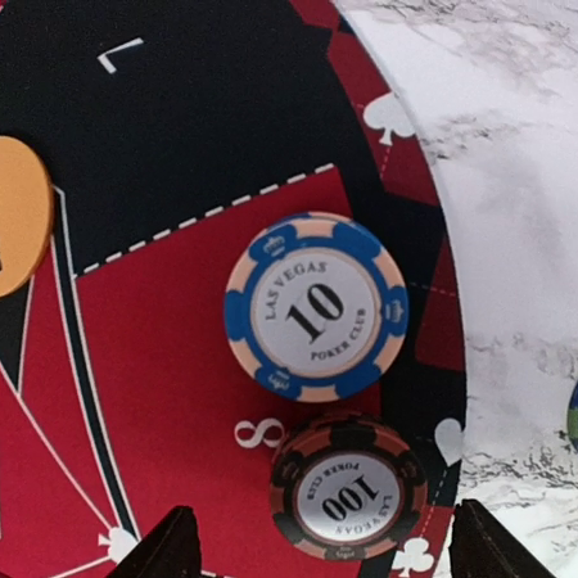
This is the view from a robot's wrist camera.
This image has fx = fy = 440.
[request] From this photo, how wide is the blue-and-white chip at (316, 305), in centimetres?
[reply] 3.9 centimetres wide.
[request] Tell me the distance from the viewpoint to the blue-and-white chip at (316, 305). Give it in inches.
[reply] Around 3.7 inches.
